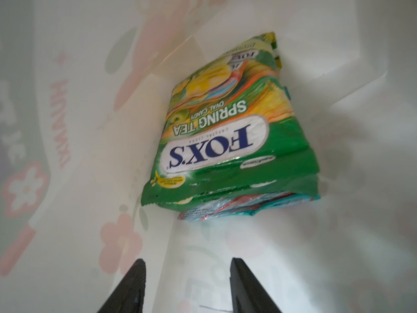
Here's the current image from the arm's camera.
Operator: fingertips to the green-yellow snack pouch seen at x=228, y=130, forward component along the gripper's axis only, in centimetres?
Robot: 8.8 centimetres
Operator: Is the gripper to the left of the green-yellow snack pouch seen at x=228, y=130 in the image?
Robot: yes
